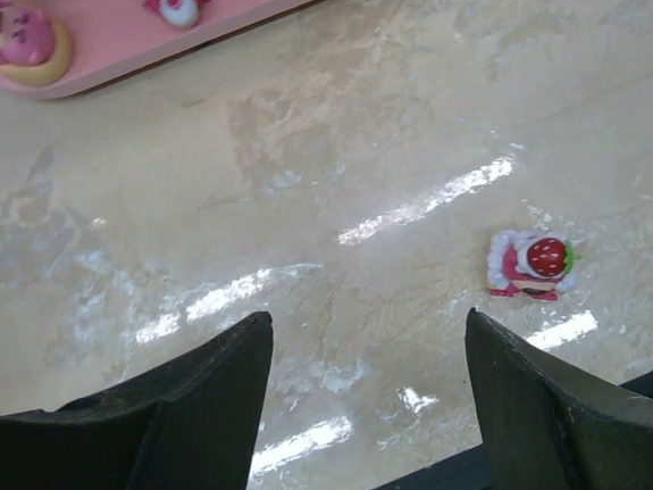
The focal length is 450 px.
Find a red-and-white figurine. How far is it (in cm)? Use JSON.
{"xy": [528, 262], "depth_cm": 24.0}
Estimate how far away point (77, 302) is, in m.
0.343
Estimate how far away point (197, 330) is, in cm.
33.0
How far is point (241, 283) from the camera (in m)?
0.327
